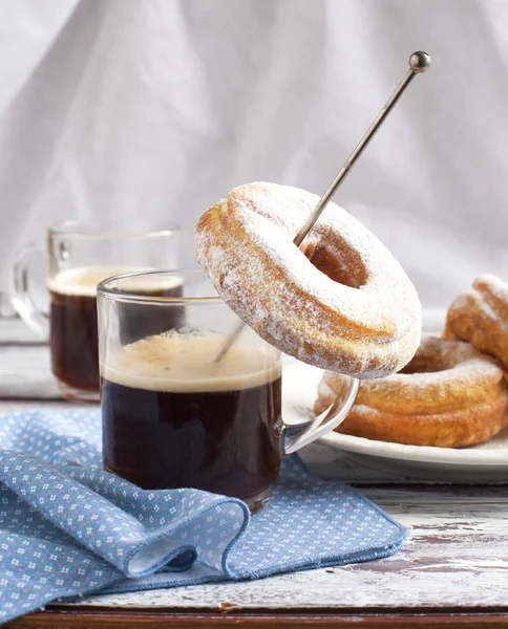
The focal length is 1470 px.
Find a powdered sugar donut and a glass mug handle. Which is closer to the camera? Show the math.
Powdered sugar donut: pixel (311, 280), depth ≈ 49.5 cm
Glass mug handle: pixel (24, 291), depth ≈ 78.3 cm
Depths: 49.5 < 78.3
Closer: powdered sugar donut
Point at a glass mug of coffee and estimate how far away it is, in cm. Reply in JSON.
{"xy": [194, 392], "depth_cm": 52.7}
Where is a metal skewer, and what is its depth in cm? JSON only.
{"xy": [352, 159], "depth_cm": 51.9}
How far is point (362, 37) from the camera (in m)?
0.936
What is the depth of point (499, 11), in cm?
93.3
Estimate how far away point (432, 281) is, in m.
0.990
